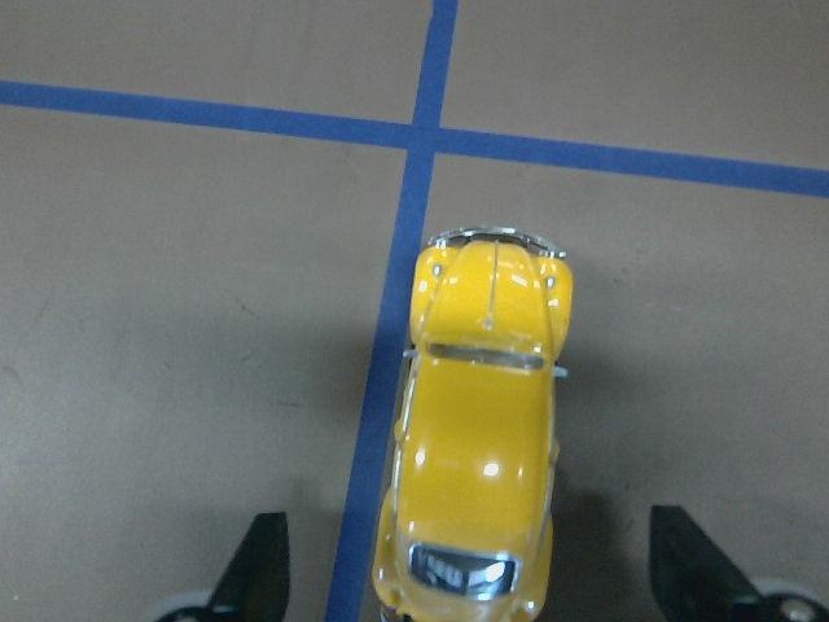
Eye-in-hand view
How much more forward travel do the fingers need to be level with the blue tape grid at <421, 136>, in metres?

about 0.072 m

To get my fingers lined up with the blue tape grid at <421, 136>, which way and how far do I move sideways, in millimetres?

12 mm to the left

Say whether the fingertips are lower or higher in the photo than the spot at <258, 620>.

higher

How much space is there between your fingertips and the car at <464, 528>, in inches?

about 0.9 in

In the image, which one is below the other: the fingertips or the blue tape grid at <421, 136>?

the fingertips

